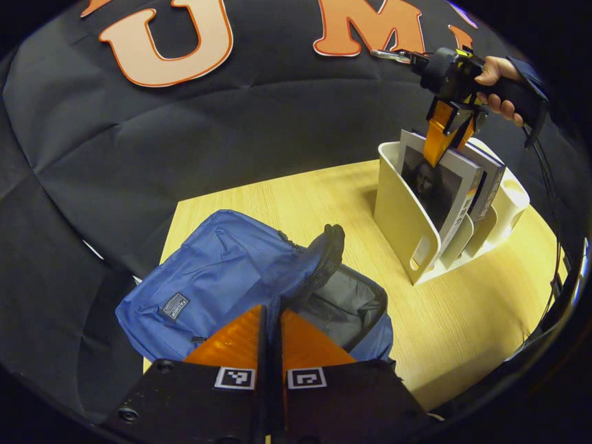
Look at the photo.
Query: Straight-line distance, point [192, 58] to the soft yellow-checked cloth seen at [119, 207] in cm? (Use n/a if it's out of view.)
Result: n/a
Query: Give the pixel coordinates of a blue schoolbag. (Use n/a if it's out of view.)
Result: [216, 281]
